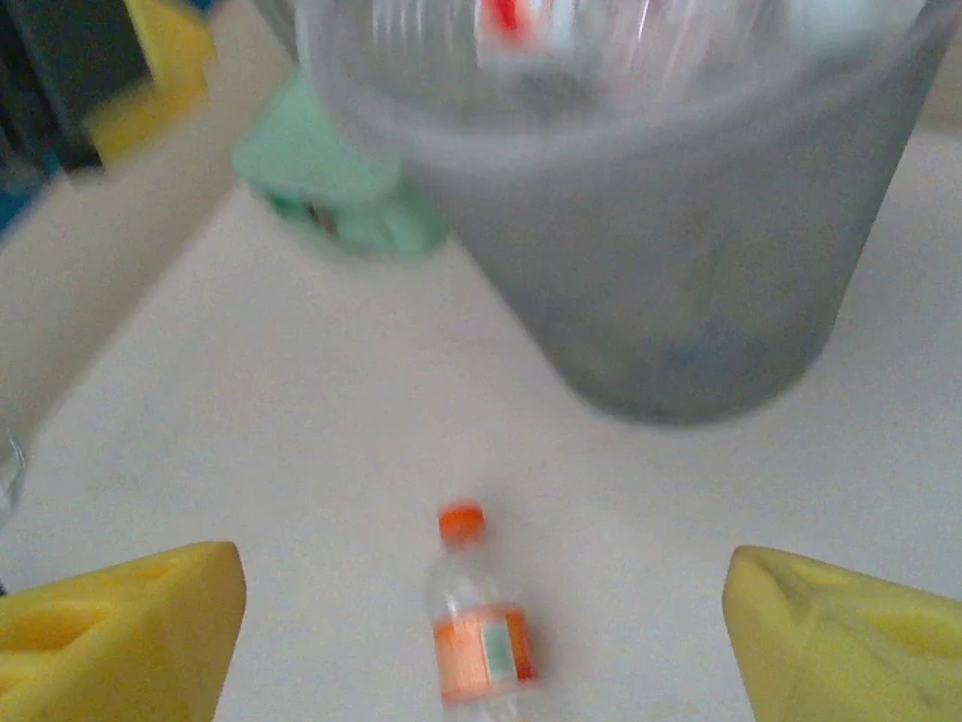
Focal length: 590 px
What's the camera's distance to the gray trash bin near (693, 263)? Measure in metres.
Around 0.230 metres.
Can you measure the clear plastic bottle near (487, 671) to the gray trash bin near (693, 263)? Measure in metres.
Around 0.237 metres.
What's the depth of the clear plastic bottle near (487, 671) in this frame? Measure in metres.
Around 0.317 metres.
